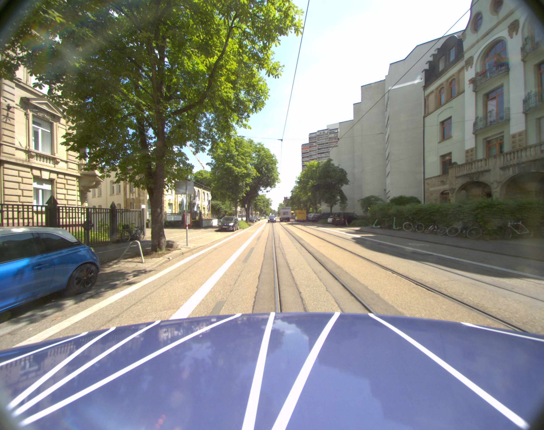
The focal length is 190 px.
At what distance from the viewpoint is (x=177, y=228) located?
2381 centimetres

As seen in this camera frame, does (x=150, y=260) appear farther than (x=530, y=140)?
No

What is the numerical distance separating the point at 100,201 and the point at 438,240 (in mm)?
41841

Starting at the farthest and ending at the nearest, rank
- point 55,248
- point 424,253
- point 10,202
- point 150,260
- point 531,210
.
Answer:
1. point 10,202
2. point 531,210
3. point 424,253
4. point 150,260
5. point 55,248

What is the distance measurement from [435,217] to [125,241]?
20.1 m

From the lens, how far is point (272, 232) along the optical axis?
60.8ft

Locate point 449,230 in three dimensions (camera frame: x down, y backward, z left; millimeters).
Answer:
(839, -11734, -10812)

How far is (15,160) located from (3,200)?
236 centimetres

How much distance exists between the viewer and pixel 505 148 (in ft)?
44.8

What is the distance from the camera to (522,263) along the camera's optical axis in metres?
6.39

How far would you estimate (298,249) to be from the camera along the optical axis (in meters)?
9.24

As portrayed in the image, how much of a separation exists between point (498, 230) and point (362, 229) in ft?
34.5

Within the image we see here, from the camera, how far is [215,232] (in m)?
20.1

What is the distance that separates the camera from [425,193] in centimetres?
2132

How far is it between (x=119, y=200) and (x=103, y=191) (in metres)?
4.97

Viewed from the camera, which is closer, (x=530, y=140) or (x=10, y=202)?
(x=10, y=202)

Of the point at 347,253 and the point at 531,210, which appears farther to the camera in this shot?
the point at 531,210

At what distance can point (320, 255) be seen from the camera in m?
7.83

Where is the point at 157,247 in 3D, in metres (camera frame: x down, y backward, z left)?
(1.24, -7.76, 4.69)

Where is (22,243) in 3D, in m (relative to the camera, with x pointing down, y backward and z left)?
(0.45, -3.27, 4.29)

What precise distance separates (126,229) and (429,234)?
763 inches

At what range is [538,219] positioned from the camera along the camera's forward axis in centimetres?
955

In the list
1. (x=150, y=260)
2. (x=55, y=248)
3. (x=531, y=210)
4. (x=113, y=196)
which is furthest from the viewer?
(x=113, y=196)
